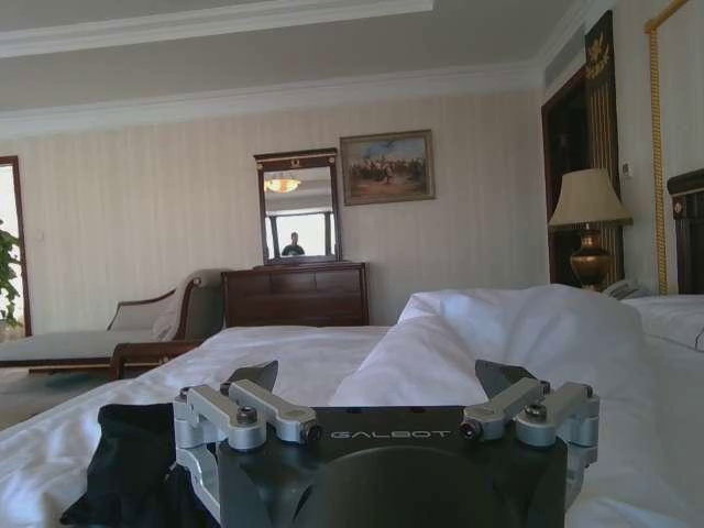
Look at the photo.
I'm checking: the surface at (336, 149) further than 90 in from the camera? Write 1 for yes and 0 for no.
1
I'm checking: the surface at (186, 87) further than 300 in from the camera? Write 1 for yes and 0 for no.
0
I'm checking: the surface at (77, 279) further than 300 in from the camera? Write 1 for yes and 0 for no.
0
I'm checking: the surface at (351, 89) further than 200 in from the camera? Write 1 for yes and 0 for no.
0
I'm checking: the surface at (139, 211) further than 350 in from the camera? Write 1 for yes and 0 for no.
0
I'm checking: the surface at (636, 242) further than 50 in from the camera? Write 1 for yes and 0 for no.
1
